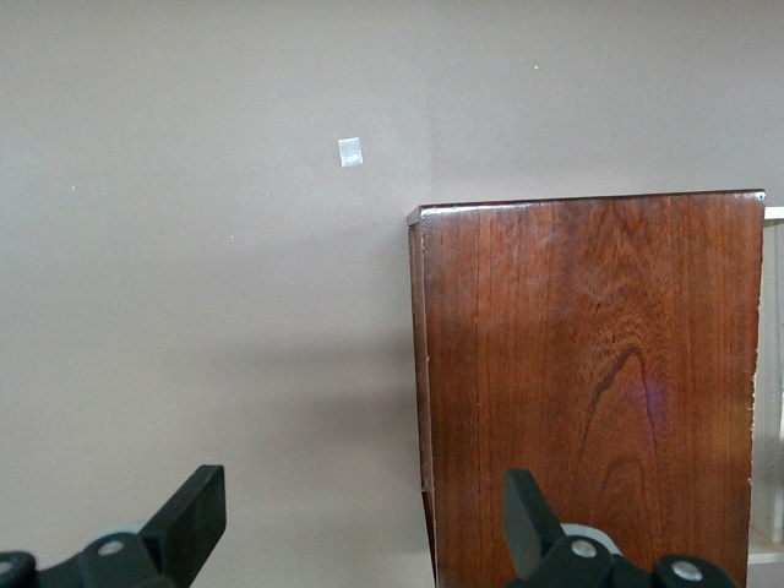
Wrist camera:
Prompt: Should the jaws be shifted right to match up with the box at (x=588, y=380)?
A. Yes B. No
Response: A

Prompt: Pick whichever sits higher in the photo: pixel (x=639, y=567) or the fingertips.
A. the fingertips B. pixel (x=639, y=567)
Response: A

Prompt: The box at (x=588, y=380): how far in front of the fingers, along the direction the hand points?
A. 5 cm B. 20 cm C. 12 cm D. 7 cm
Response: B

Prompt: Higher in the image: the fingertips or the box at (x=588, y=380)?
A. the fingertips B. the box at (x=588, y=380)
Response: B

